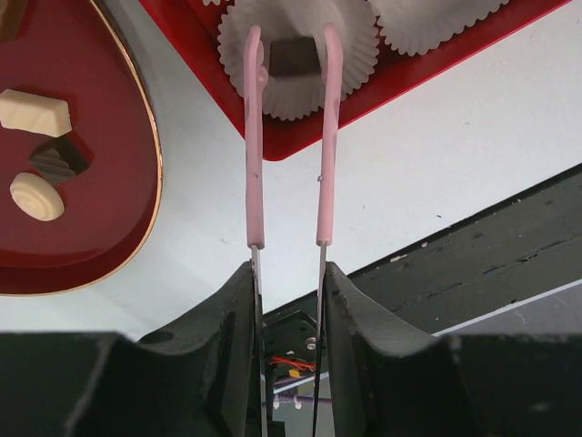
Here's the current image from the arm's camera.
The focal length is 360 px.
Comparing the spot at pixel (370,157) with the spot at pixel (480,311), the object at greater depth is the spot at pixel (480,311).
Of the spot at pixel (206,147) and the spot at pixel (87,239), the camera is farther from the spot at pixel (87,239).
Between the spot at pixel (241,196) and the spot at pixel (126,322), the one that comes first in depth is the spot at pixel (241,196).
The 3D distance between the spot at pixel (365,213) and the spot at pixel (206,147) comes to 130 mm.
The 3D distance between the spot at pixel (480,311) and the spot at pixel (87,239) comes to 370 mm.
